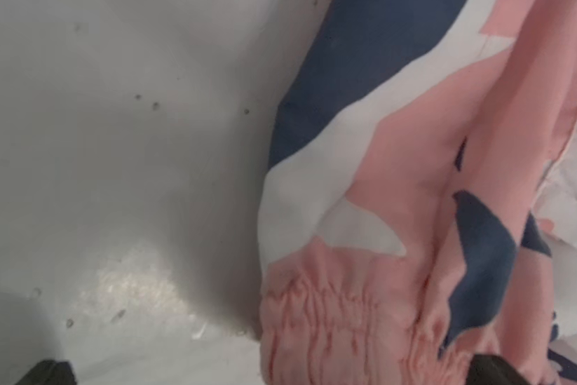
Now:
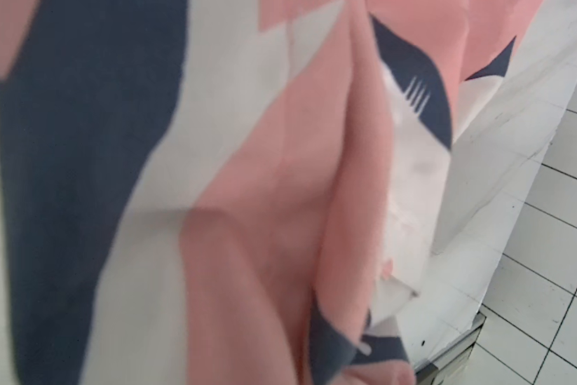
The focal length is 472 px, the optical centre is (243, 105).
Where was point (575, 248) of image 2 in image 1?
out of view
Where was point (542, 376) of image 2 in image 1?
out of view
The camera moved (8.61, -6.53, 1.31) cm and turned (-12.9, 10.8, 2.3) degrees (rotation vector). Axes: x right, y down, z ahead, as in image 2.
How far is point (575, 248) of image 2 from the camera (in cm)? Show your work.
Match in image 1: out of view, so can't triangulate
Estimated depth ≈ 64.5 cm
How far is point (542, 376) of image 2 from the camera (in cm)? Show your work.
Match in image 1: out of view, so can't triangulate
Estimated depth ≈ 66.1 cm
